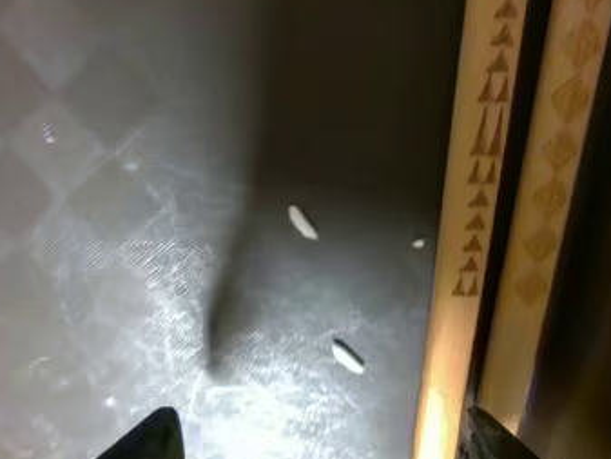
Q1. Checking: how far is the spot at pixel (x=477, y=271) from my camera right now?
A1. 9.0 cm

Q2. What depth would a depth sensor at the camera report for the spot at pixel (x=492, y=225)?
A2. 8.9 cm

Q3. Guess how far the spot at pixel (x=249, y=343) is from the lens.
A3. 10.4 cm

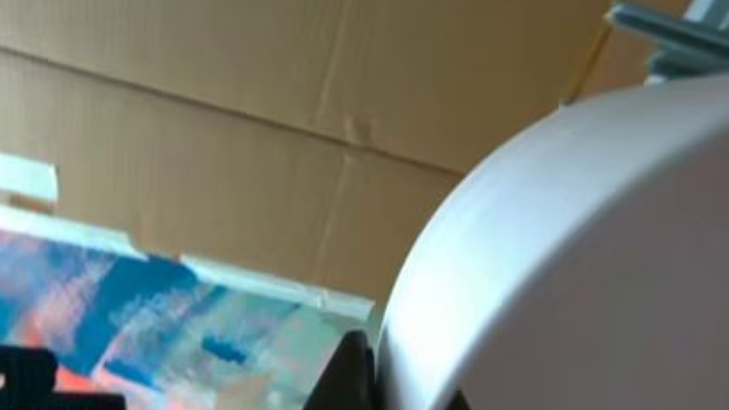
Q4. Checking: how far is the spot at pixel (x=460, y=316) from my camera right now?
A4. 7.6 cm

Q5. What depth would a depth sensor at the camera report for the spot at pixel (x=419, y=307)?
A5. 9.0 cm

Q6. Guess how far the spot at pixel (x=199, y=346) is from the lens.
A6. 82.1 cm

